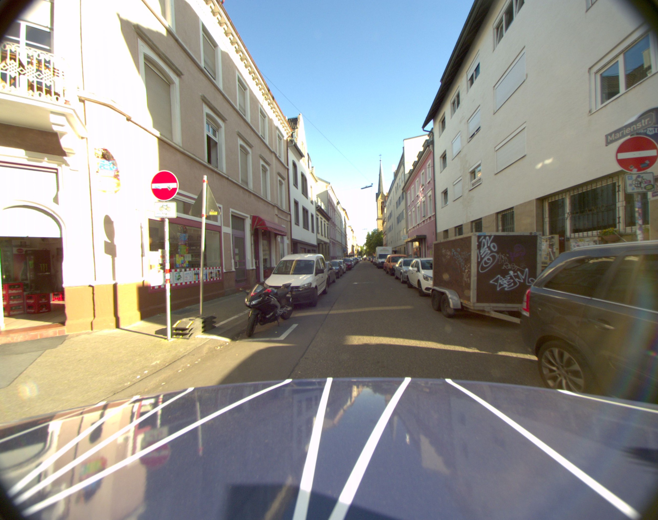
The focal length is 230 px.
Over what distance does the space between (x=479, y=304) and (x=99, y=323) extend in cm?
825

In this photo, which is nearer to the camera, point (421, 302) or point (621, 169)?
point (621, 169)

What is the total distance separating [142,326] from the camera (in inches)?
232

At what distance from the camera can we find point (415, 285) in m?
9.56

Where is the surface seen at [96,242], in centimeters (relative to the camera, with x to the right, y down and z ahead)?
(-517, -44, 511)

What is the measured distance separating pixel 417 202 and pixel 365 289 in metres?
17.1

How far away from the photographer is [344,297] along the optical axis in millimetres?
10473

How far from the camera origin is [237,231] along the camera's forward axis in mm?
11109

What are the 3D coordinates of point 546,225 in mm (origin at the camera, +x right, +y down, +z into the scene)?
(7625, -1306, 8136)

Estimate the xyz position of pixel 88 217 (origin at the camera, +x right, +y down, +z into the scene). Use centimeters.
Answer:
(-527, -98, 505)

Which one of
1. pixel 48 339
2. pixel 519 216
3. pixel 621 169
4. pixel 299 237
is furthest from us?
pixel 299 237

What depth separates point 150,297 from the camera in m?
6.26

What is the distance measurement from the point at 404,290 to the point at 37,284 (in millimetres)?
14591

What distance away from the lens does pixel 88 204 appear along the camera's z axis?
504 cm

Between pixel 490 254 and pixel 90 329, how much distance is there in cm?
869

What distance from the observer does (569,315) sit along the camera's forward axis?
2314 mm

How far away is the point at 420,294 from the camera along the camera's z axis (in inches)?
354

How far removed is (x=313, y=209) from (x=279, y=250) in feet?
40.9

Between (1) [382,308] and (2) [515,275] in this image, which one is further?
(1) [382,308]

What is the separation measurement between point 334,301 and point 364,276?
12917mm

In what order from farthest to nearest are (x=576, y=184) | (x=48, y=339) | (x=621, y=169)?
(x=576, y=184) > (x=48, y=339) > (x=621, y=169)

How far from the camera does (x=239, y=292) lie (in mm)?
10522

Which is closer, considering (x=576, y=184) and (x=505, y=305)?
(x=505, y=305)
